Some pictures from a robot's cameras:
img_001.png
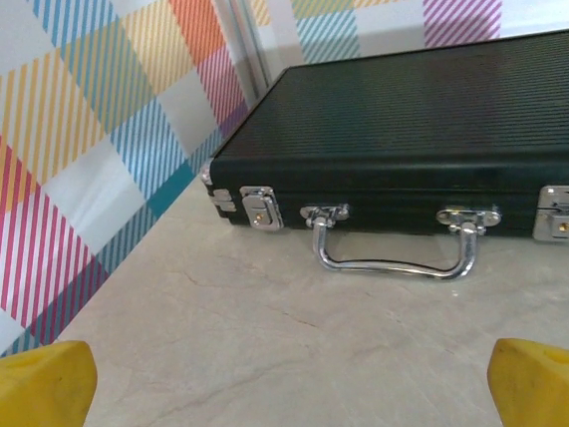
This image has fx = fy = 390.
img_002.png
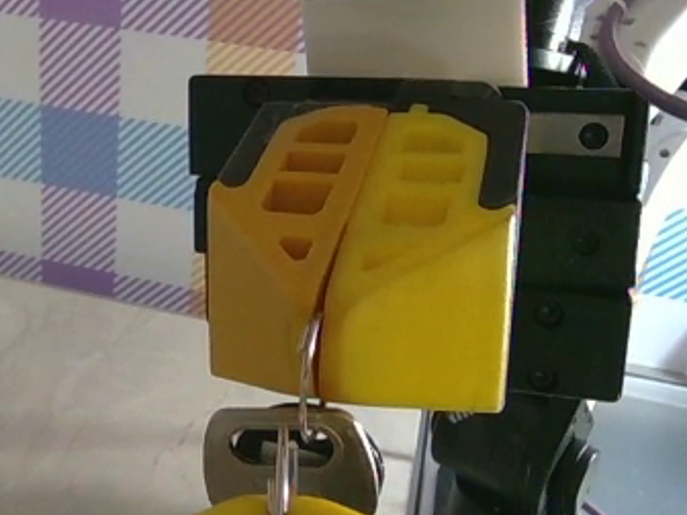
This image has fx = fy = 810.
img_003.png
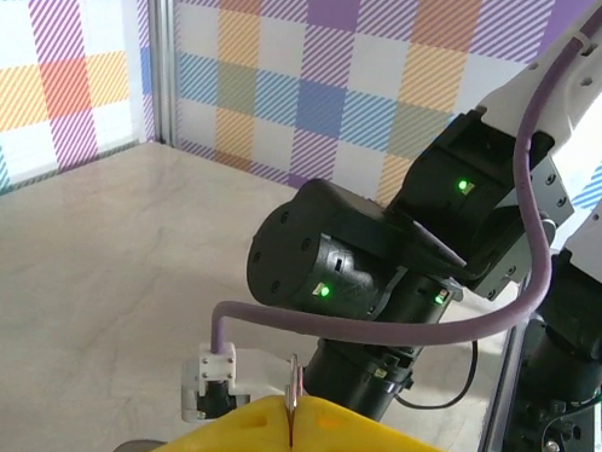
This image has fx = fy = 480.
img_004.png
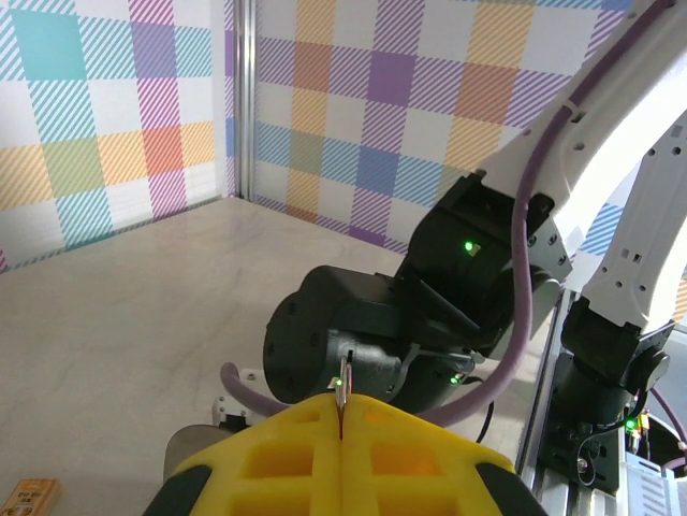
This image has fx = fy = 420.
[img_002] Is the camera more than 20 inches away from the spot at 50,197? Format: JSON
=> {"value": true}
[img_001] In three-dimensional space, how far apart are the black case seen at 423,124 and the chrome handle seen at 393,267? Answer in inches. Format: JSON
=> {"value_in": 3.9}
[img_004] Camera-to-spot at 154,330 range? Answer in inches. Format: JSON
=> {"value_in": 20.9}
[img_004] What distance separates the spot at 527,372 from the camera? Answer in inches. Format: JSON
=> {"value_in": 21.1}
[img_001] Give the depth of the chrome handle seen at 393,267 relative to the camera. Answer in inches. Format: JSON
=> {"value_in": 9.9}
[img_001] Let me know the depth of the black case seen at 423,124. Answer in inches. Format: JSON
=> {"value_in": 10.4}
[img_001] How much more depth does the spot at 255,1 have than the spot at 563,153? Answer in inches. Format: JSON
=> {"value_in": 14.1}
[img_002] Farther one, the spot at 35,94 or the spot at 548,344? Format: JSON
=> {"value": "spot at 35,94"}
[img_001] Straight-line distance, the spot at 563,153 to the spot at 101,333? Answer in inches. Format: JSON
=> {"value_in": 12.6}
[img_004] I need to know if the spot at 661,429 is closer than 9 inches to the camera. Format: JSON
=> {"value": false}
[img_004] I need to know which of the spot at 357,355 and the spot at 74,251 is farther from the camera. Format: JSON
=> {"value": "spot at 74,251"}
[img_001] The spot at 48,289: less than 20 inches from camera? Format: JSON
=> {"value": true}
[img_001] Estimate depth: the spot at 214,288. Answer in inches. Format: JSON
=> {"value_in": 11.5}
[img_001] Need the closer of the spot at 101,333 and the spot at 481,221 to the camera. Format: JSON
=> {"value": "spot at 481,221"}
